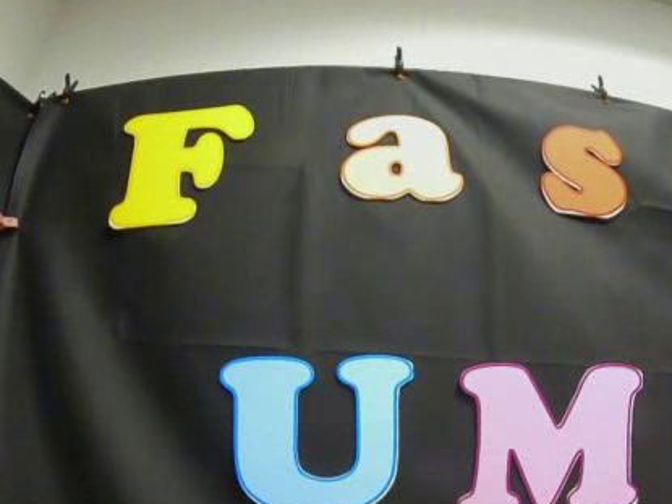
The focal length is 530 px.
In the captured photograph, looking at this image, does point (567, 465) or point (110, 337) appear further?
point (110, 337)

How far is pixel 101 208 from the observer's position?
3.276 ft

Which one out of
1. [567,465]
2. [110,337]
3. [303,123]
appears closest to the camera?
[567,465]

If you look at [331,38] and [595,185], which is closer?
[595,185]

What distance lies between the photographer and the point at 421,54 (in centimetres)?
117.0

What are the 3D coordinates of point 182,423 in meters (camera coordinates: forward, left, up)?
(0.821, 0.269, -0.329)

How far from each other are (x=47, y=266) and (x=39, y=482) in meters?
0.484

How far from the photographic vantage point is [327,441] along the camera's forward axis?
2.644 feet

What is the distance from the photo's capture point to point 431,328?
0.889 meters

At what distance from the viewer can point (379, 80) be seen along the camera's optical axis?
3.683ft

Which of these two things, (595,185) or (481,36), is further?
(481,36)

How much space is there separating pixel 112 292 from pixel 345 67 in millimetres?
752

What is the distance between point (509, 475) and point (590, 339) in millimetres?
307

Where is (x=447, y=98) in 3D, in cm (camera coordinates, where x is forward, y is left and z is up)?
(106.3, -23.6, 38.8)

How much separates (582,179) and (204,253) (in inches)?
29.62

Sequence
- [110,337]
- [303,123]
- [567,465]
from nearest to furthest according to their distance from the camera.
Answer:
1. [567,465]
2. [110,337]
3. [303,123]

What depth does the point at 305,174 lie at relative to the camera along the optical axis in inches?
40.09

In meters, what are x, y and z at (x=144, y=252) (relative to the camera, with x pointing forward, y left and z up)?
(0.952, 0.361, 0.014)

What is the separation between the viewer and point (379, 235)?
968mm

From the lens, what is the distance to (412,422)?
2.640 ft

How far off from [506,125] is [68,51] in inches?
44.00

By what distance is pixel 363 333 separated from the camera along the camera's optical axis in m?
0.891

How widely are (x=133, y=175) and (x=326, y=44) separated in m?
0.577
